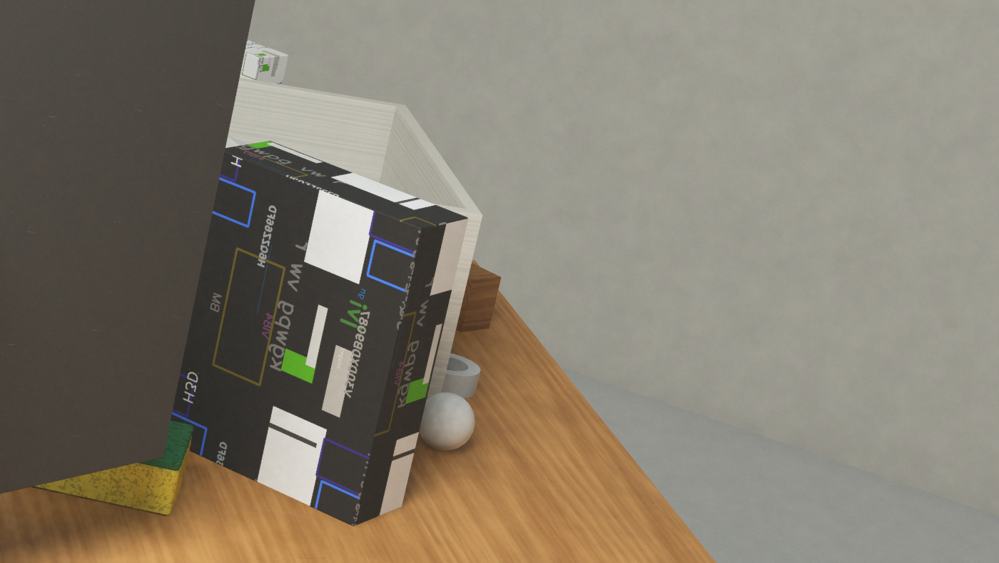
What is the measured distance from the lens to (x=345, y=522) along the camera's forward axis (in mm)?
1735

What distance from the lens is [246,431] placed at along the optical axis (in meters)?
1.77

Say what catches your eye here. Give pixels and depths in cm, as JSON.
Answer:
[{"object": "box", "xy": [316, 329], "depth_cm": 172.4}]

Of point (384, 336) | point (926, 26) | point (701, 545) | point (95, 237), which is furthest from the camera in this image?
point (926, 26)

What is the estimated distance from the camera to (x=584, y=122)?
4834 mm

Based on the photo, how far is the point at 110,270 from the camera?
148.2cm

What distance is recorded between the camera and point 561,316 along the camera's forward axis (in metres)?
4.93

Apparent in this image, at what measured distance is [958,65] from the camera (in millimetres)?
4569

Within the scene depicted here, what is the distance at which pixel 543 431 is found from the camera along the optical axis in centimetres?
199.4

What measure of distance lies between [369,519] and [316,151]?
500mm

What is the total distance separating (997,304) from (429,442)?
289.7cm

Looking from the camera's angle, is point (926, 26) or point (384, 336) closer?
point (384, 336)

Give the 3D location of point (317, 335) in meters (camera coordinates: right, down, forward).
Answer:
(-0.122, 0.036, 1.724)

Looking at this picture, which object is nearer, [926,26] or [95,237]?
[95,237]

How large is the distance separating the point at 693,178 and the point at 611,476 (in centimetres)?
287.9

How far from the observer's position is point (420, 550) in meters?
1.72

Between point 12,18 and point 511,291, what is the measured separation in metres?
3.62

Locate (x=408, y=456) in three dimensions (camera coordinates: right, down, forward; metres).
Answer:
(-0.062, 0.120, 1.766)
